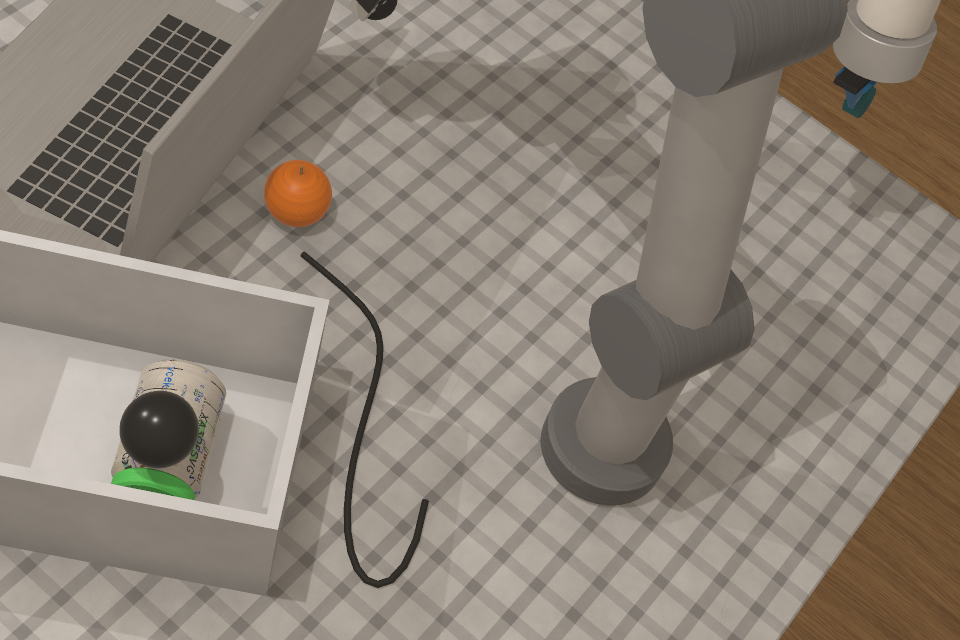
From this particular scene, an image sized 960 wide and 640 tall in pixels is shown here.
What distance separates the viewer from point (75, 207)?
4.009 feet

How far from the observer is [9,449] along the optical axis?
109.5cm

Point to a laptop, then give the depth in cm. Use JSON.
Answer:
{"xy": [119, 98], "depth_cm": 129.7}

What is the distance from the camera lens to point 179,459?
3.324 feet

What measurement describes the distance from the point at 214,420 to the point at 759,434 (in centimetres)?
48.2

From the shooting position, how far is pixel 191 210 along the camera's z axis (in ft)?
4.11

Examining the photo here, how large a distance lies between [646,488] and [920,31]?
447 mm

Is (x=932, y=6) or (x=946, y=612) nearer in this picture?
(x=932, y=6)

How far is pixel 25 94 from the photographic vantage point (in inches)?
50.38

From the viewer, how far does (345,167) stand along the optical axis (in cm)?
132.1

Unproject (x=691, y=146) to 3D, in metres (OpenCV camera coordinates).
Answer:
(0.135, -0.111, 0.893)

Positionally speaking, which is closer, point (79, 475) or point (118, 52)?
point (79, 475)

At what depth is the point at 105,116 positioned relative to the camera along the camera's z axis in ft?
4.21

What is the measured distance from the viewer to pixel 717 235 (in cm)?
93.9

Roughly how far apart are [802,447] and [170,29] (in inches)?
28.27

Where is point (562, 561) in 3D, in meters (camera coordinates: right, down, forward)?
(0.067, 0.197, 1.138)

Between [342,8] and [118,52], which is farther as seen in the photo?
[342,8]

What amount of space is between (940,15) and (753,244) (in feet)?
5.93
